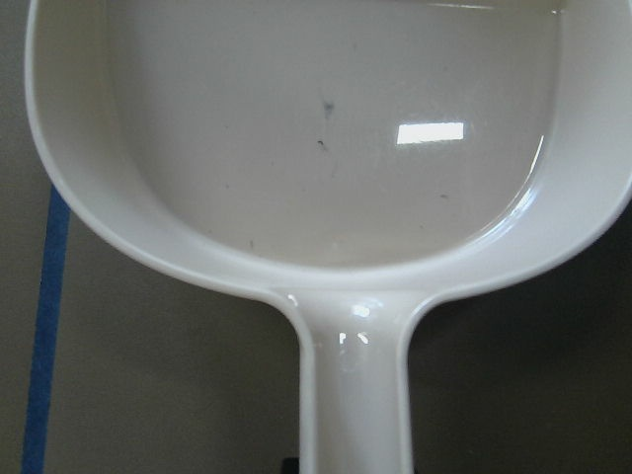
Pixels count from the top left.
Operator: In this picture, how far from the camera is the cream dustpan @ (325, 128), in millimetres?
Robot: About 204 millimetres.
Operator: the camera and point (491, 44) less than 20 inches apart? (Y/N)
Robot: Y
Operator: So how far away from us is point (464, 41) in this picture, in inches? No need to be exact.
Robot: 8 inches.
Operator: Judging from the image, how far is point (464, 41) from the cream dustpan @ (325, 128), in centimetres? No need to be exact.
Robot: About 8 centimetres, straight-line.
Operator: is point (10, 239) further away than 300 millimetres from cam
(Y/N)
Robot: N
